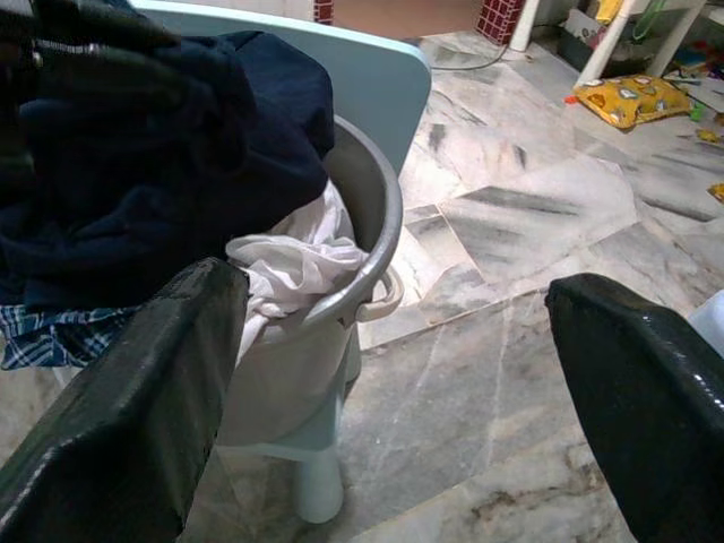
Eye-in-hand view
Point (427, 350) nearer to the lens than point (224, 217)?
no
Give me the range from the camera to point (384, 524). Measure in meters.
Estimated at 0.767 meters.
Who's closer to the camera, point (577, 380) or point (140, 252)?
Point (577, 380), by the look of it.
What distance separates point (408, 341) from the camera, in meters?
About 0.999 meters from the camera.
